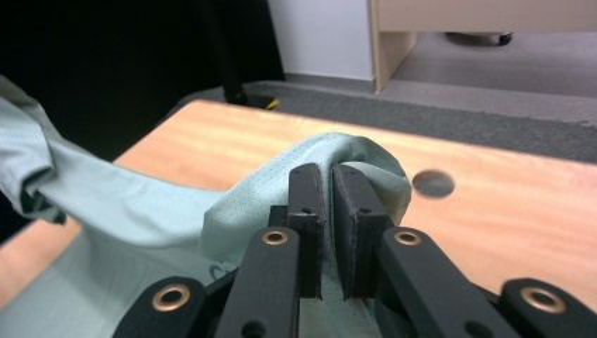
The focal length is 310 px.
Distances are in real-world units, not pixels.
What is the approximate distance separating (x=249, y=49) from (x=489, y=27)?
1.107 meters

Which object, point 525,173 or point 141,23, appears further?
point 141,23

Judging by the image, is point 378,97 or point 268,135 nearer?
point 268,135

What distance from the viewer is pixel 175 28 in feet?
5.026

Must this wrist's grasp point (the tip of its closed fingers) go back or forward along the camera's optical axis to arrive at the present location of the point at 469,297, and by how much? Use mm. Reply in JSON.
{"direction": "back", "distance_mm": 61}

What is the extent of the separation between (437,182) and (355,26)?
49.62 inches

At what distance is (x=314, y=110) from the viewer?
1616mm

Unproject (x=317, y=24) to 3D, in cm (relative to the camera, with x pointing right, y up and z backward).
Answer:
(10.2, 72.7, -152.5)

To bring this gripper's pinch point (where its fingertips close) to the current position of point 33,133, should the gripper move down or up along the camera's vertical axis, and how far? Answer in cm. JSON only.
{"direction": "up", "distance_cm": 4.1}

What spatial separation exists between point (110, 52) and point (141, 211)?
1.391m

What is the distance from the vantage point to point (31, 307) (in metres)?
0.378

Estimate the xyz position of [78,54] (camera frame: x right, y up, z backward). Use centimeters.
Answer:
(-88.0, 46.5, -121.8)

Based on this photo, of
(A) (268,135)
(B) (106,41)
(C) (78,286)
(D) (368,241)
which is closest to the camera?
(D) (368,241)

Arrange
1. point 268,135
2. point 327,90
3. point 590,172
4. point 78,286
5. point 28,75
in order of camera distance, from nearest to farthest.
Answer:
point 590,172 → point 78,286 → point 268,135 → point 28,75 → point 327,90

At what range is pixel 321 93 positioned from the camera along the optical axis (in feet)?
5.627

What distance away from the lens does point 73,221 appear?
0.485 meters

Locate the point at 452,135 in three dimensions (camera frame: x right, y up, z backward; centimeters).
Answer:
(63.7, 13.9, -124.8)

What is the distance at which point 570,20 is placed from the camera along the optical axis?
3.474ft

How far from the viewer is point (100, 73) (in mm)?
1300

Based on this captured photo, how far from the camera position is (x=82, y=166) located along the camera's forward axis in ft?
0.845

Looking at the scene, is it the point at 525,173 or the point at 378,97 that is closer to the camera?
the point at 525,173

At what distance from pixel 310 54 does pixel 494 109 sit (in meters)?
0.932

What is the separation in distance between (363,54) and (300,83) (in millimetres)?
446

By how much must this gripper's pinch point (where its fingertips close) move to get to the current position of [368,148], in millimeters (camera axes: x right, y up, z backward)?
(24, 18, -32)

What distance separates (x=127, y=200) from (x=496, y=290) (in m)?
0.329

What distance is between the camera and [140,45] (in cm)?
140.7

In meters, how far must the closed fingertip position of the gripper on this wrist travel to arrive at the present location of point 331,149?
0.023
